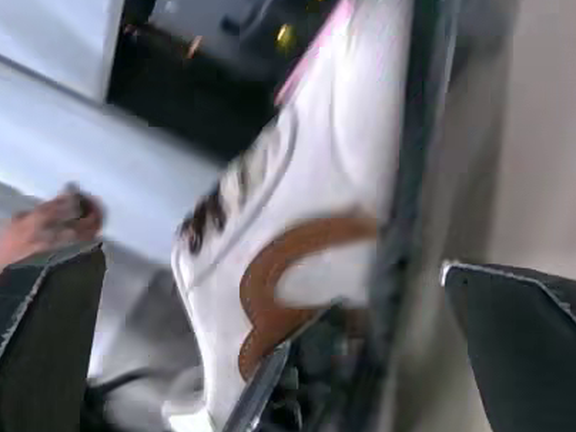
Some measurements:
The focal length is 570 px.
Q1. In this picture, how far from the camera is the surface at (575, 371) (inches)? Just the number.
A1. 2.9

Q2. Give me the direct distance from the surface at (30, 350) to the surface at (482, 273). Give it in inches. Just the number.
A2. 2.8

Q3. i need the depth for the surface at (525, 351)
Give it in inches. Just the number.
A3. 3.3

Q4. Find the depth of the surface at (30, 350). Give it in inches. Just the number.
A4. 2.5

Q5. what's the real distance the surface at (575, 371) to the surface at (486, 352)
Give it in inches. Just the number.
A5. 0.9

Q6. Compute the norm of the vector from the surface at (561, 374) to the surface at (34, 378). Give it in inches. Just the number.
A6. 2.7

